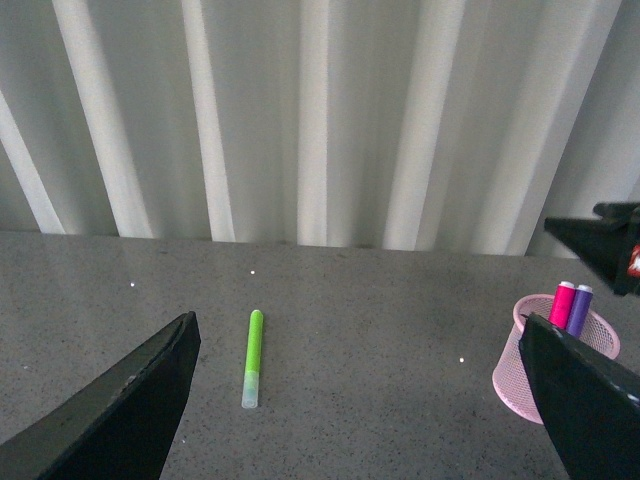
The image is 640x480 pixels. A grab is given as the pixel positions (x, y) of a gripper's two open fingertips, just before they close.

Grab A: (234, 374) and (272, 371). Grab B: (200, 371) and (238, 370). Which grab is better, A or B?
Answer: A

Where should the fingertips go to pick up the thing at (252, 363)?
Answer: [[239, 356], [270, 355]]

